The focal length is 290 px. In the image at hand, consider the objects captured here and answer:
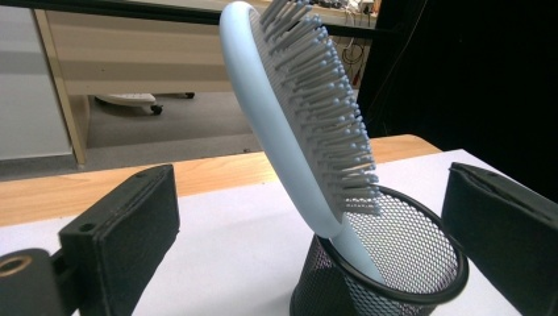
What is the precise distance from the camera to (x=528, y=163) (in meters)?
1.048

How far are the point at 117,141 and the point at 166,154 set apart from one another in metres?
0.269

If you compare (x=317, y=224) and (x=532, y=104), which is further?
(x=532, y=104)

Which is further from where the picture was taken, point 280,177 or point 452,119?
point 452,119

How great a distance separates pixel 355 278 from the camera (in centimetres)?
13.9

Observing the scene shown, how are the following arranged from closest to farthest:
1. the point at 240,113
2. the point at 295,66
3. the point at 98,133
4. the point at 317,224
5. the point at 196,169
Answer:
the point at 295,66 → the point at 317,224 → the point at 196,169 → the point at 98,133 → the point at 240,113

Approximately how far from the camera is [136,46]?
3.641ft

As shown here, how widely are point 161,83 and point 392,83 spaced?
3.362ft

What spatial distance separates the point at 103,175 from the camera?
1.123 ft

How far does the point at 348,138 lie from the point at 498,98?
131.9 cm

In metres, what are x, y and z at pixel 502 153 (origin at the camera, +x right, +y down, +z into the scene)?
(0.881, -0.019, 1.122)

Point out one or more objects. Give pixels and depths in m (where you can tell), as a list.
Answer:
- hairbrush (296, 124): 0.110 m
- mesh cup (387, 277)

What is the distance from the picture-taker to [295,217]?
0.306 metres

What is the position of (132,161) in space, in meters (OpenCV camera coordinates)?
(-0.684, 0.014, 1.322)

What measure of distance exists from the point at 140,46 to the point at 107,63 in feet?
0.467

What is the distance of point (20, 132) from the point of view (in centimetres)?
107.6

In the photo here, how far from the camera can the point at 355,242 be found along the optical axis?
153 mm

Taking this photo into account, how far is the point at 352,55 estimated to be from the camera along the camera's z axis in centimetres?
154.6
